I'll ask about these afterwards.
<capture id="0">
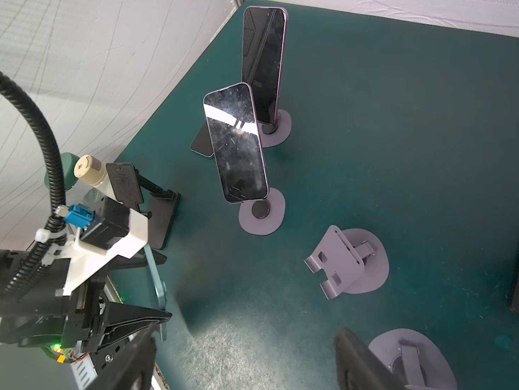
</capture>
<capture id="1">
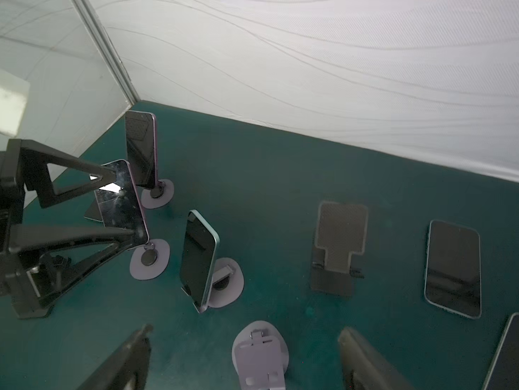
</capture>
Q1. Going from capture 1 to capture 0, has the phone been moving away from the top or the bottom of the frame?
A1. The bottom

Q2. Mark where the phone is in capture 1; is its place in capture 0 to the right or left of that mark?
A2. Left

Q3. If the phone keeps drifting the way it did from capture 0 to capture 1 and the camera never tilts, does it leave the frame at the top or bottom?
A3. Bottom

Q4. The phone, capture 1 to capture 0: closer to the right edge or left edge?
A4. Left edge

